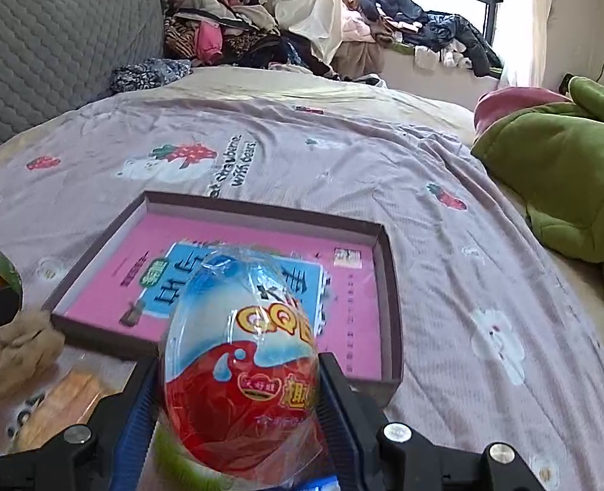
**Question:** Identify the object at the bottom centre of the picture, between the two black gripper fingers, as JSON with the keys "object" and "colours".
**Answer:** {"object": "egg-shaped package in clear plastic wrap", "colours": ["red", "white", "blue"]}

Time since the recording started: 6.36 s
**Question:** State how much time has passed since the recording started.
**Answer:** 6.36 seconds

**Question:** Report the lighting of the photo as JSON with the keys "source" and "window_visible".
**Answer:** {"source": "daylight", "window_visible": true}

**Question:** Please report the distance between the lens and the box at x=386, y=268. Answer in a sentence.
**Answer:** I'd estimate 38.4 cm.

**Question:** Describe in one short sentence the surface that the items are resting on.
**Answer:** The items are on a bed with a pale, strawberry-patterned cover.

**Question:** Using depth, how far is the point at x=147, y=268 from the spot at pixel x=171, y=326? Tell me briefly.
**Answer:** Best guess: 28.8 cm.

